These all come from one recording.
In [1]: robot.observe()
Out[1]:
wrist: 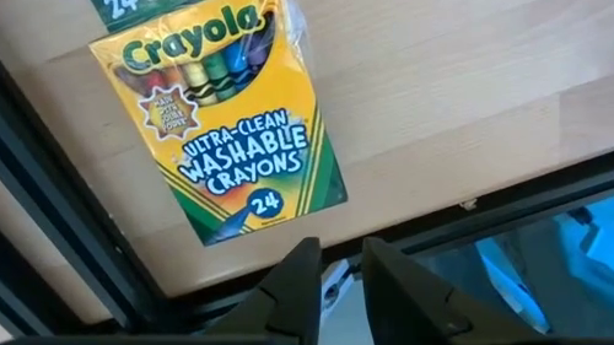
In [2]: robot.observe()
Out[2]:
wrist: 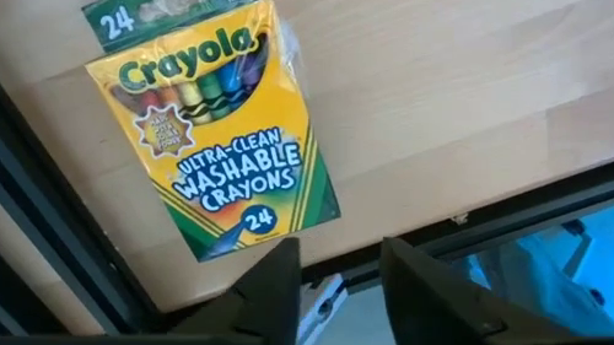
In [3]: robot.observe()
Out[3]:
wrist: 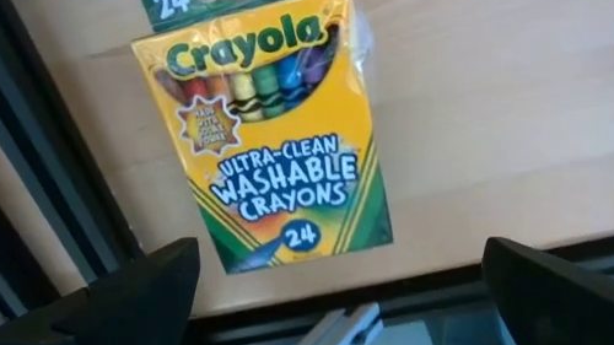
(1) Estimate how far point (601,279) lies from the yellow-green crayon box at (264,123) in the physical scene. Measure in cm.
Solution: Around 10.1cm.
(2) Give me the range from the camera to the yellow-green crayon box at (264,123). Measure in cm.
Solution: Around 13.7cm.
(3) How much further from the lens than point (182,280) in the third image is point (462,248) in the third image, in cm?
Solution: Around 10.1cm.
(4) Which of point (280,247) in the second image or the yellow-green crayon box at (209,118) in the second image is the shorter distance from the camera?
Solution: Point (280,247) in the second image.
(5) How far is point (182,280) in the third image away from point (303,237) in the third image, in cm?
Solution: Around 6.9cm.
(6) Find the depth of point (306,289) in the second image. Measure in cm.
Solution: Around 23.1cm.
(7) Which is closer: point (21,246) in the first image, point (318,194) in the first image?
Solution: Point (318,194) in the first image.
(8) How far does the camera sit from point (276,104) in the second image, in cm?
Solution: Around 15.5cm.
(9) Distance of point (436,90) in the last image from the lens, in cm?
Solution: Around 16.2cm.
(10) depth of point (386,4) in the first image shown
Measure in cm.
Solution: Around 17.0cm.
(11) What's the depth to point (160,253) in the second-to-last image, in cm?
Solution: Around 21.3cm.
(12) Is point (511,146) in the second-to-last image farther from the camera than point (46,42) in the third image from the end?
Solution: Yes.
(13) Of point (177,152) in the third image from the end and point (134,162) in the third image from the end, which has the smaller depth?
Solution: Point (177,152) in the third image from the end.
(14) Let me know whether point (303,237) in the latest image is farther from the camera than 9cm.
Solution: Yes.
